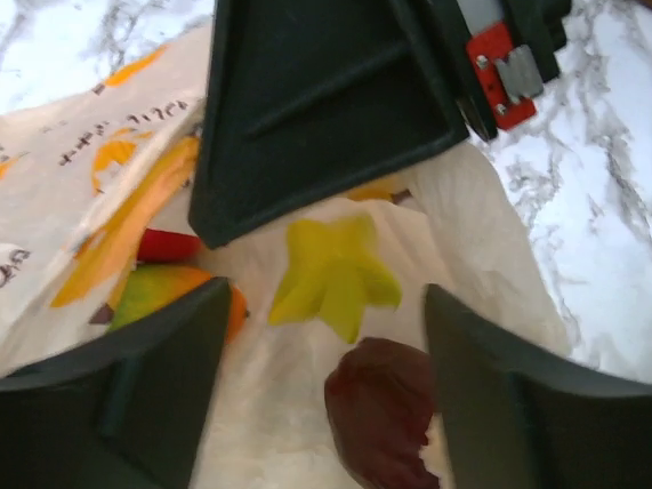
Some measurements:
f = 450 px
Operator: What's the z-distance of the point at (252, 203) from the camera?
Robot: 123 millimetres
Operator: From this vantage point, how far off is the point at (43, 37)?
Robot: 391 millimetres
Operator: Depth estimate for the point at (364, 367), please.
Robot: 231 millimetres
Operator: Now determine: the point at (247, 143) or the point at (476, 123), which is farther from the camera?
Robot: the point at (247, 143)
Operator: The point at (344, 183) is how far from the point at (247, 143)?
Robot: 27 millimetres
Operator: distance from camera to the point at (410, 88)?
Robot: 102 millimetres
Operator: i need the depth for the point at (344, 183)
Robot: 112 millimetres
